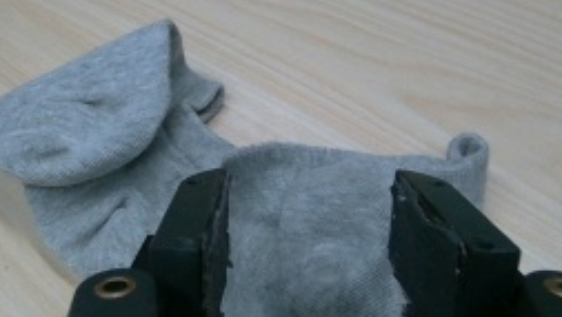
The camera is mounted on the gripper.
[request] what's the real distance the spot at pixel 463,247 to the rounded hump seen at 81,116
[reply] 0.142 m
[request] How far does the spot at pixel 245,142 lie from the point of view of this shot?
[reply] 0.185 m
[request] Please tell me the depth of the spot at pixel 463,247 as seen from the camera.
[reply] 0.072 m
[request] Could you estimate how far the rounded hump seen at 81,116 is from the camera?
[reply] 0.171 m
